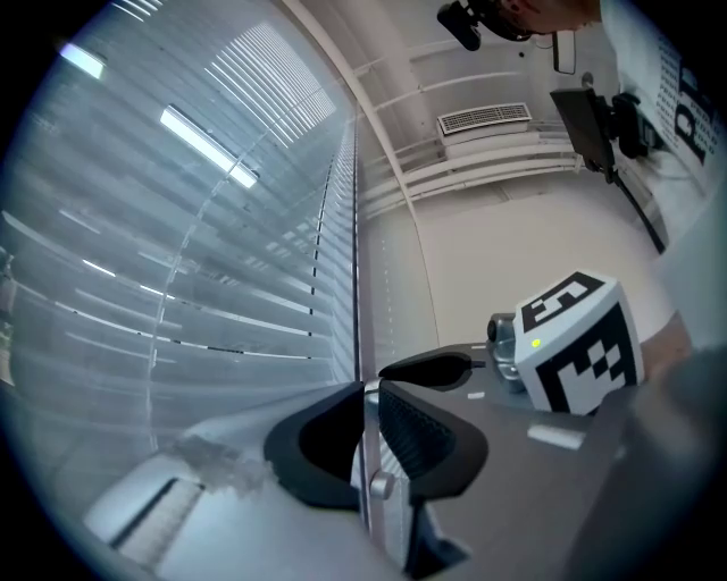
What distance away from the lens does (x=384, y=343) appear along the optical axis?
30.8 centimetres

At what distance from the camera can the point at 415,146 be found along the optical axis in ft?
4.82

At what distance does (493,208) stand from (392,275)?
1.83 m

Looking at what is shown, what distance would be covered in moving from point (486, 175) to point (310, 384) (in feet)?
6.58

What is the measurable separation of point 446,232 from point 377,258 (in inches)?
60.49

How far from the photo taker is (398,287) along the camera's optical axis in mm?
476

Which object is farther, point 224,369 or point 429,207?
point 429,207

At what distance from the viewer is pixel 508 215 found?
1377 mm

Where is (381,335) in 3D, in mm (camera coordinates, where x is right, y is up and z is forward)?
(25, -78, 302)

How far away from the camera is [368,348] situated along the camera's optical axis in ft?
0.59

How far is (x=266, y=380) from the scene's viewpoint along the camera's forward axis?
11.4 cm

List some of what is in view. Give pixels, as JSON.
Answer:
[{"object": "thin pale rod", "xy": [367, 421]}]

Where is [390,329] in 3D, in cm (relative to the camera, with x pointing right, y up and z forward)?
(4.8, -7.8, 34.9)

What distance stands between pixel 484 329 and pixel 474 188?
63.44 inches

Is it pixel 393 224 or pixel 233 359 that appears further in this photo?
pixel 393 224

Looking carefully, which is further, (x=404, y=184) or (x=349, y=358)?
(x=404, y=184)

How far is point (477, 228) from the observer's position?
4.817 feet

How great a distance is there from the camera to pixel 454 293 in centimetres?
135.1
